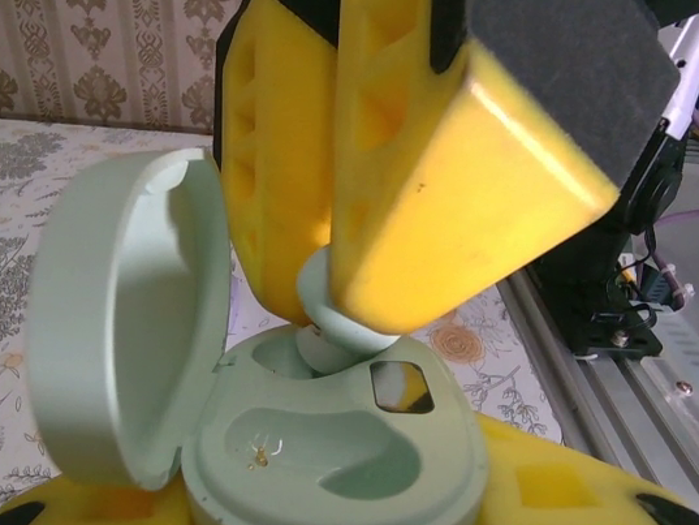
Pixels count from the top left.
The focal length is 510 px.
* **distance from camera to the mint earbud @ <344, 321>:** 3.0 inches
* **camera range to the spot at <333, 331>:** 3.0 inches
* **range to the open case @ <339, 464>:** 2.6 inches
